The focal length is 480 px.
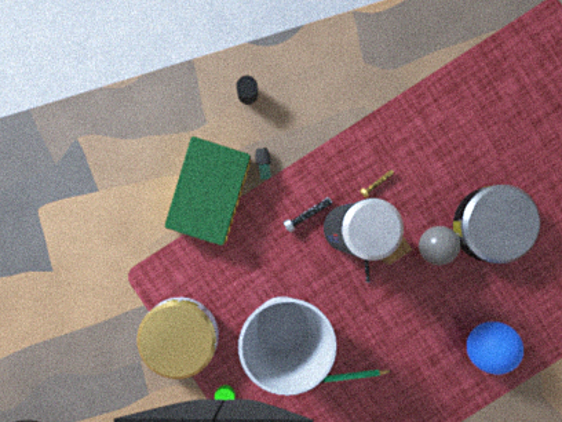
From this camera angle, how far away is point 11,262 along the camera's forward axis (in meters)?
0.53

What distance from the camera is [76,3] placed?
1.41 m

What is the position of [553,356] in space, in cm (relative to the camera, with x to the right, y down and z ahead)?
(31.7, 17.0, 54.8)

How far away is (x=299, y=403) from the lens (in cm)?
53.4

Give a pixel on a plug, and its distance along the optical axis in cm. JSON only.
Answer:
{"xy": [263, 162], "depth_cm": 52.7}

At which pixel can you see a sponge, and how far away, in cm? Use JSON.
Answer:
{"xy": [208, 191], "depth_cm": 50.5}

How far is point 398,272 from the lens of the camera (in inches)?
21.39

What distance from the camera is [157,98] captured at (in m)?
0.54

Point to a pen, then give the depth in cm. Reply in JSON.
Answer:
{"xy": [354, 375], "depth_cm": 53.0}

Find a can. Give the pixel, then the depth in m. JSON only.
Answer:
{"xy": [364, 229], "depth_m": 0.408}

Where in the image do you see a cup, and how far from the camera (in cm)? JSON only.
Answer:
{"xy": [287, 346], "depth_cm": 53.1}

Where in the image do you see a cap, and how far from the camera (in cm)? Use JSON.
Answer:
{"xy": [225, 393], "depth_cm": 51.8}

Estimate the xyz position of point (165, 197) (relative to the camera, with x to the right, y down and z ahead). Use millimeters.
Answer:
(-129, -13, 536)

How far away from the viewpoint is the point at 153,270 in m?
0.53

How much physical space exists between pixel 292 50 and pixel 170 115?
0.15 metres

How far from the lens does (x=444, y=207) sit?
54.8cm

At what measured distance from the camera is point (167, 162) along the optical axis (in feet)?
1.76
